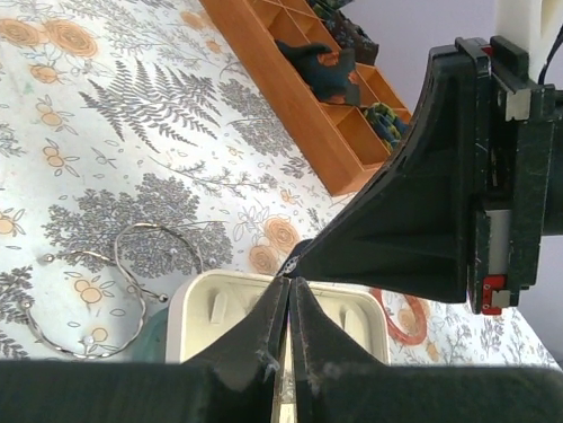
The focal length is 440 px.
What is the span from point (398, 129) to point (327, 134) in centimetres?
15.6

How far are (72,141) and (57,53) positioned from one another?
0.088 m

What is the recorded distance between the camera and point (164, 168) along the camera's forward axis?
34.5 cm

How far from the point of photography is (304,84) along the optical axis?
0.477 metres

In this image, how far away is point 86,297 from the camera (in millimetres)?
247

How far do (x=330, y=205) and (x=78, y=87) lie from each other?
0.257 metres

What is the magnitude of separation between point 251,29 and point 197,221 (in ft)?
0.893

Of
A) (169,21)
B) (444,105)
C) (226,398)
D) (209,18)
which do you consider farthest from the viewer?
(209,18)

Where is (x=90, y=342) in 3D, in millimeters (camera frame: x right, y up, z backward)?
(-101, -70, -231)

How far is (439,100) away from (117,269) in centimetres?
20.8

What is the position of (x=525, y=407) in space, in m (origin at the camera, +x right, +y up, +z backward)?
(0.018, -0.015, -0.031)

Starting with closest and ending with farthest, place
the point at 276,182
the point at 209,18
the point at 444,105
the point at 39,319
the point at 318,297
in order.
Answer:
the point at 444,105, the point at 39,319, the point at 318,297, the point at 276,182, the point at 209,18

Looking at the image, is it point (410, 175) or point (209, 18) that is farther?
point (209, 18)

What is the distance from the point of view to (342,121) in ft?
1.799

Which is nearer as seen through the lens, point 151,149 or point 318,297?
point 318,297

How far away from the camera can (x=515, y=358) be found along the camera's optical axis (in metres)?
0.535

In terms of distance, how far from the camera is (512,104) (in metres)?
0.131

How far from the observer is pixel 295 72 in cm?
47.8

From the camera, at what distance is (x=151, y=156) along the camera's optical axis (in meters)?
0.343

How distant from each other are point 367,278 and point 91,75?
278 mm

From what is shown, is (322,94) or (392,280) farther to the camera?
(322,94)

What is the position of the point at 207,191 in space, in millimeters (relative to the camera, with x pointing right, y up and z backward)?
(-60, 16, -361)

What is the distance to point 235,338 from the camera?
0.302ft
